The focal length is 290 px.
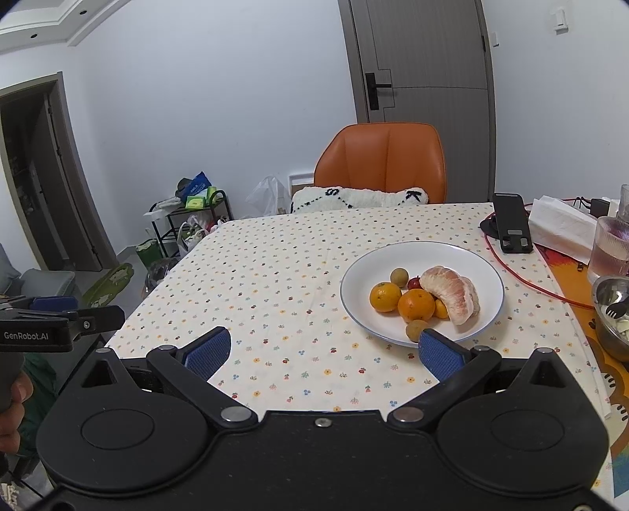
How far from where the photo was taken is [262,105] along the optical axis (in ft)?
5.549

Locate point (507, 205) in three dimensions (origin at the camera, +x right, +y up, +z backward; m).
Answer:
(0.335, 0.098, -0.452)

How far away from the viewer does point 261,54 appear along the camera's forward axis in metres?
1.505

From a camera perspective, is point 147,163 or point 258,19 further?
point 147,163

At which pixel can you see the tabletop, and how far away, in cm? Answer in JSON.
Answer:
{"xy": [275, 299], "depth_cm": 42.9}

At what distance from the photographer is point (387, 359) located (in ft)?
0.995

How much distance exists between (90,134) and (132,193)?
79.7 cm

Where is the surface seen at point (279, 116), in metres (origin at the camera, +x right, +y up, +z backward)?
(-0.286, 0.926, -1.720)

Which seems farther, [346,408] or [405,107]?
[405,107]

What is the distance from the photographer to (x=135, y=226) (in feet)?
7.765

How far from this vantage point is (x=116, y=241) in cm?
238.5

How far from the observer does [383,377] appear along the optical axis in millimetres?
284

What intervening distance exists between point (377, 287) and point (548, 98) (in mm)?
1239

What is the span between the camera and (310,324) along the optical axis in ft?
1.221

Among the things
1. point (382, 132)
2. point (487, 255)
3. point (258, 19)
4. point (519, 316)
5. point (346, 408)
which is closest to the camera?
point (346, 408)

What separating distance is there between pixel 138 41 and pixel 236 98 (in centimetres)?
108.7

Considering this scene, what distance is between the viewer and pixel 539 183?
1.080 m

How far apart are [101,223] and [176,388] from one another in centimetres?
301.1
